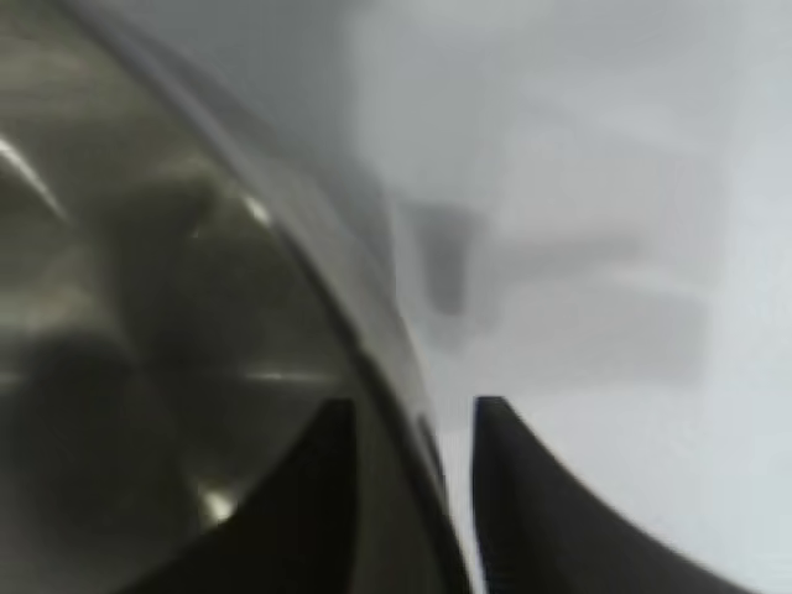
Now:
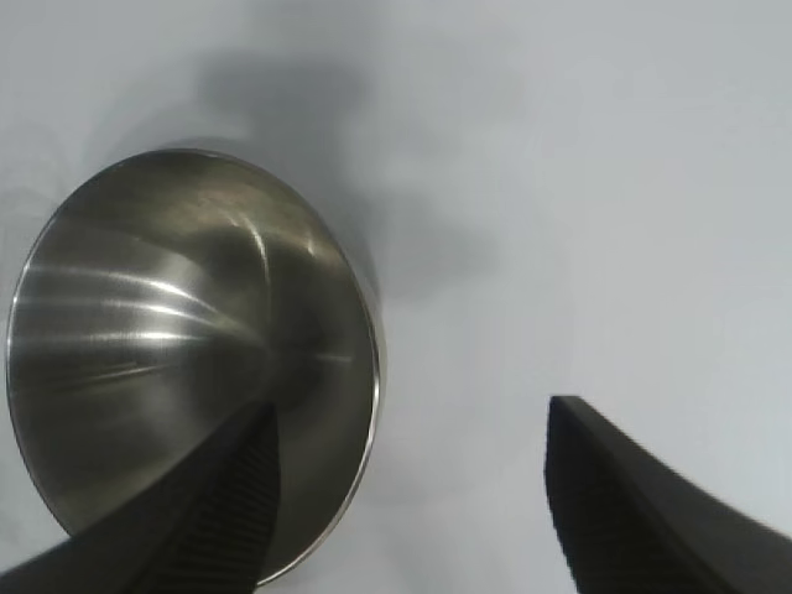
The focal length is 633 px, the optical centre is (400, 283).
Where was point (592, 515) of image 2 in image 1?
on the gripper
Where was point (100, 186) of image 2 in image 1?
out of view
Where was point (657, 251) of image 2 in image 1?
out of view
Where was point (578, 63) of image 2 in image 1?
out of view
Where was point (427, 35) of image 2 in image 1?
out of view
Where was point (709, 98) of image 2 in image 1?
out of view
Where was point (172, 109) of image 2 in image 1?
out of view
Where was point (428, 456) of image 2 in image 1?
out of view
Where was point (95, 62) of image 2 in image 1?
out of view
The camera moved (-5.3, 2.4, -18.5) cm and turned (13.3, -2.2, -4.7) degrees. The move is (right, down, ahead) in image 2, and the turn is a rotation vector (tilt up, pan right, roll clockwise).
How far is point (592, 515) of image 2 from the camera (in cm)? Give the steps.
In image 1: it moves with the camera, so can't triangulate
Estimated depth ≈ 9.8 cm
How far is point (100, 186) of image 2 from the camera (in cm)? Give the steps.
In image 1: out of view, so can't triangulate
Estimated depth ≈ 22.5 cm
